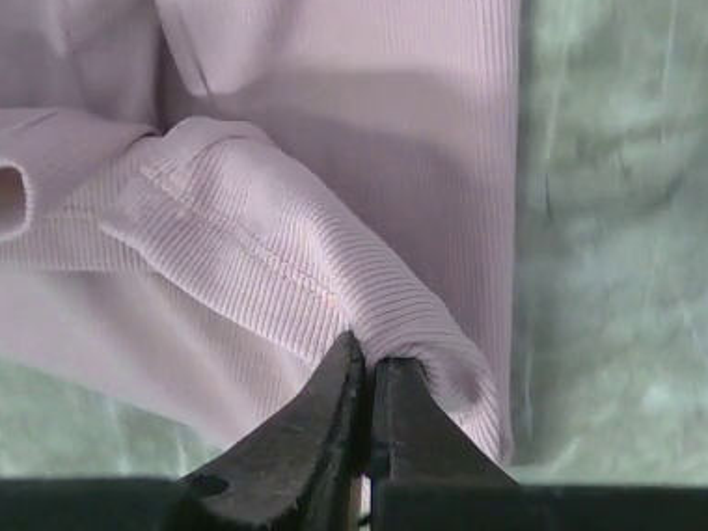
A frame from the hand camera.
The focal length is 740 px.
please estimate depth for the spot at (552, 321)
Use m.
About 0.192 meters
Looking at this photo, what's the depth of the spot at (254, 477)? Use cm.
About 7.8 centimeters
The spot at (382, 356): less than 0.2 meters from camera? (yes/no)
Yes
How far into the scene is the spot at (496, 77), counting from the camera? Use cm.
About 16.5 centimeters
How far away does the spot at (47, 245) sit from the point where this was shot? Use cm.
About 18.9 centimeters
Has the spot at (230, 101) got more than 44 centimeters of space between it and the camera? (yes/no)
No
